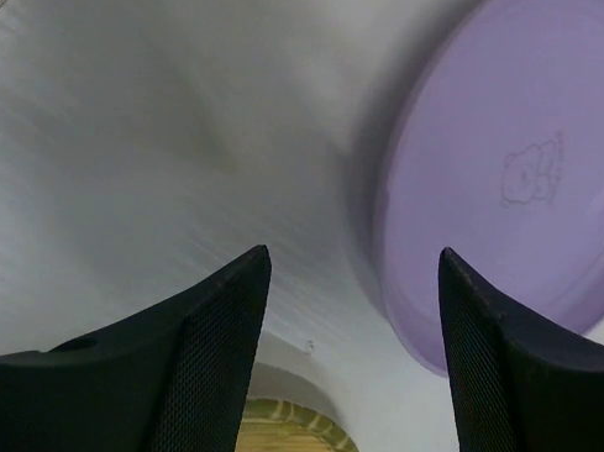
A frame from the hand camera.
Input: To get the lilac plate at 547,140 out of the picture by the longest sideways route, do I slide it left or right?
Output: left
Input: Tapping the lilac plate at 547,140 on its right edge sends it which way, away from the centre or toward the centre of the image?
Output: toward the centre
